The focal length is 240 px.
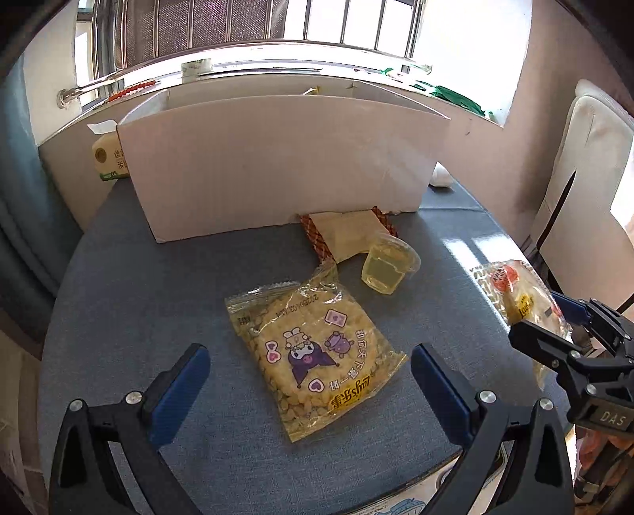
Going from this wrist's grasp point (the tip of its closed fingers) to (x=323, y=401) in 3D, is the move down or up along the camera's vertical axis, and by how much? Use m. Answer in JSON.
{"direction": "down", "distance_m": 0.033}

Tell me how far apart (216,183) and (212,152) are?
27mm

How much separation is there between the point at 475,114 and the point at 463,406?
0.654 m

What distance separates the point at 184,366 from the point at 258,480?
0.080 m

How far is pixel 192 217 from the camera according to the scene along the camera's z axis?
18.6cm

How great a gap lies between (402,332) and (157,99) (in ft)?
1.170

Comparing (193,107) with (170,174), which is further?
(170,174)

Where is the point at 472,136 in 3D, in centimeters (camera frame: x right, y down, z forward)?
(41.0, -35.4, 45.0)

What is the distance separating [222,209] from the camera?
0.190 metres

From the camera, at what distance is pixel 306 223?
0.686 feet

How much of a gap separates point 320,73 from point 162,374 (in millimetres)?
500

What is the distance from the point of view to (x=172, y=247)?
193mm

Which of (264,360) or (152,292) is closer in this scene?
(264,360)

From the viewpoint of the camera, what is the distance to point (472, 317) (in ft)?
0.577

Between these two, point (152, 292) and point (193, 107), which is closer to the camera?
point (193, 107)

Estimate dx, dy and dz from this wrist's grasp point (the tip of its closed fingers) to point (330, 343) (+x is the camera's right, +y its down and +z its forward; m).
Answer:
(0.011, 0.005, 0.007)

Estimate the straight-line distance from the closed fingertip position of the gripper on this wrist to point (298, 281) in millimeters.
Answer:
50

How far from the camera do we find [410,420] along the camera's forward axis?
12.4cm

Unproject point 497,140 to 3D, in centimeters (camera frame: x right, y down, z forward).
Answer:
(52.3, -37.8, 45.8)

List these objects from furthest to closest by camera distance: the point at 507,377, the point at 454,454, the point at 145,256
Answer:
the point at 145,256 > the point at 507,377 > the point at 454,454

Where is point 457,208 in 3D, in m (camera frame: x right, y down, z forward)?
(0.199, -0.090, 0.283)

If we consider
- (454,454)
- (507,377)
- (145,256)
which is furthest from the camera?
(145,256)

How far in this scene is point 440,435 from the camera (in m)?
0.116

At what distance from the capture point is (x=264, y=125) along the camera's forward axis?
144 millimetres

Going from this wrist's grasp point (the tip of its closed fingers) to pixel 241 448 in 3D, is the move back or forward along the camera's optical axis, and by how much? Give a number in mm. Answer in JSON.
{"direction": "back", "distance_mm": 23}

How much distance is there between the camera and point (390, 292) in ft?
0.579

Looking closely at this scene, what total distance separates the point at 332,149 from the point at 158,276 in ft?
0.571
